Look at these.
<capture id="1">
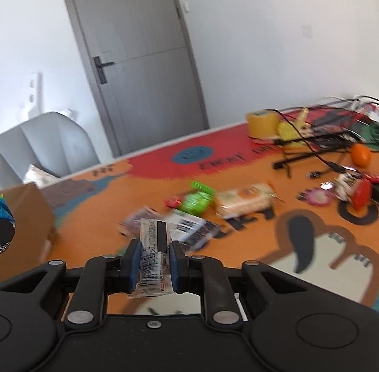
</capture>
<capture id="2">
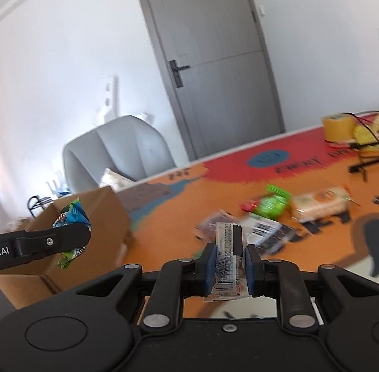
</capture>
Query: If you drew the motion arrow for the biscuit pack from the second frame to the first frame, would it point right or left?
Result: Left.
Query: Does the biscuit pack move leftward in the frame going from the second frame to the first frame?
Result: Yes.
